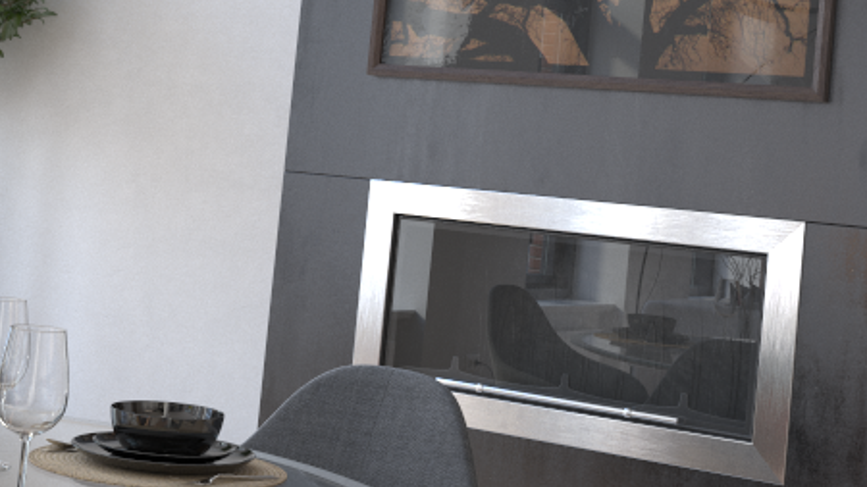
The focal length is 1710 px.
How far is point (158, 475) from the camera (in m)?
2.38
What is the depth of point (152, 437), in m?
2.36
